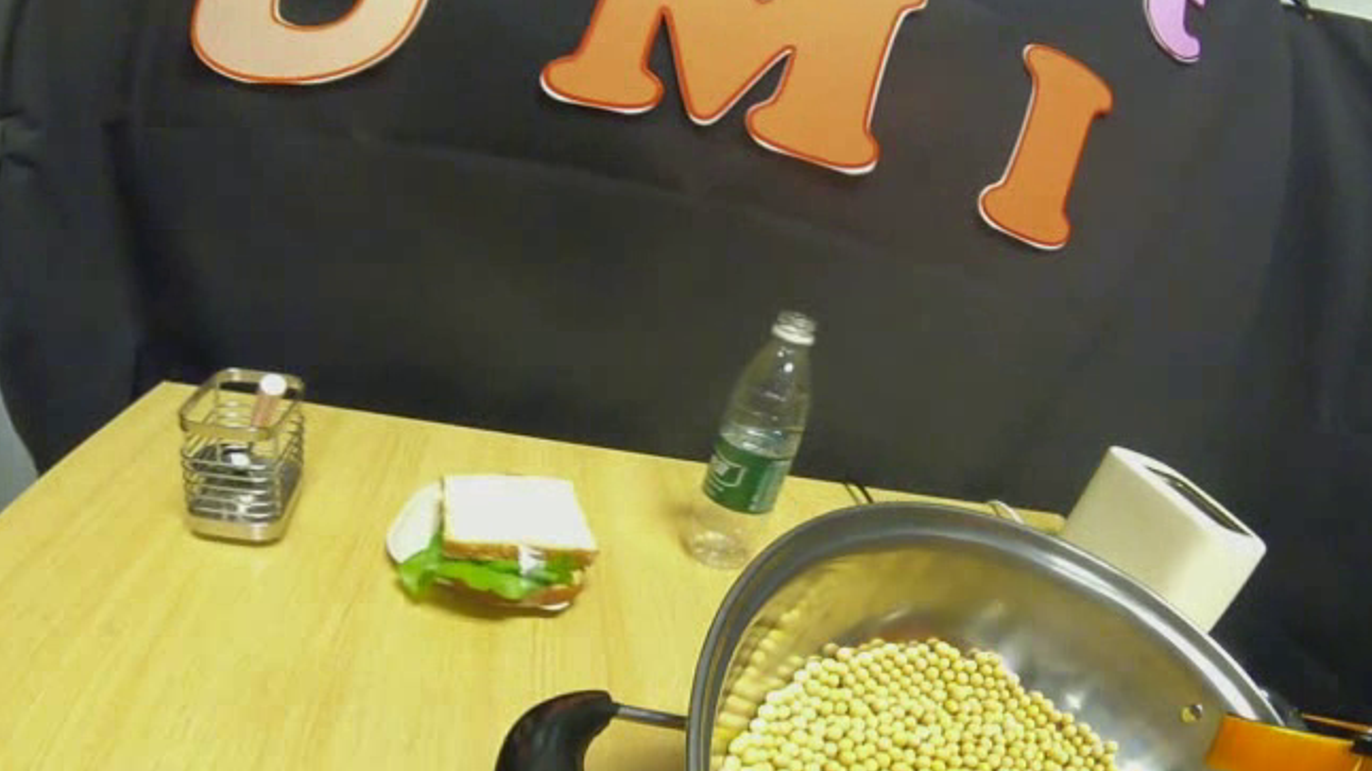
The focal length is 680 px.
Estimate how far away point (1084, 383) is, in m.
0.79
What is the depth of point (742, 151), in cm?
61.8
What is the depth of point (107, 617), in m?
0.31
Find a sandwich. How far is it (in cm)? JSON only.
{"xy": [506, 549], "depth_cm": 43.0}
